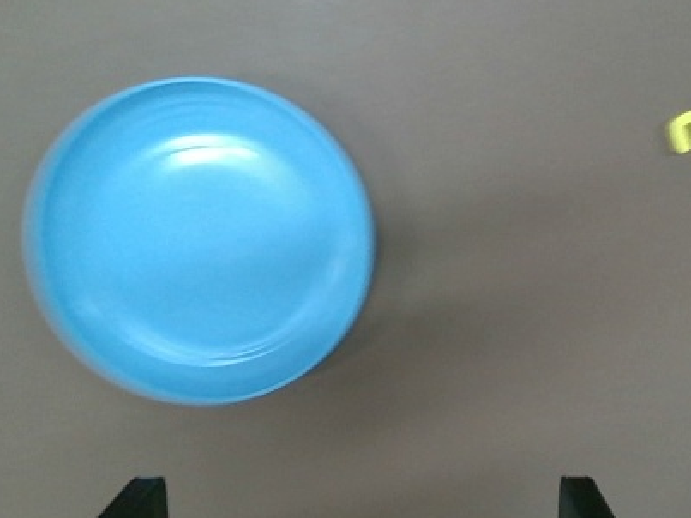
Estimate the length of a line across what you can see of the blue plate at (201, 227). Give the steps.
Physical span ~ 19.7 cm
Edge pixels: (198, 79), (198, 403)
Span in pixels = 403 - 79 = 324 px
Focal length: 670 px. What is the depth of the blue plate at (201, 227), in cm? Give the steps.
Depth = focal length * physical span / span in pixels = 670 * 19.7 / 324 = 40.7 cm
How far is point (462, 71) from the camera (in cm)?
41.3
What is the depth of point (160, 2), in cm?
38.9
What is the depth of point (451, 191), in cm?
42.6
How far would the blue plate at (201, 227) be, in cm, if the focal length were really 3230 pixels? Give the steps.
Depth = focal length * physical span / span in pixels = 3230 * 19.7 / 324 = 196.4 cm
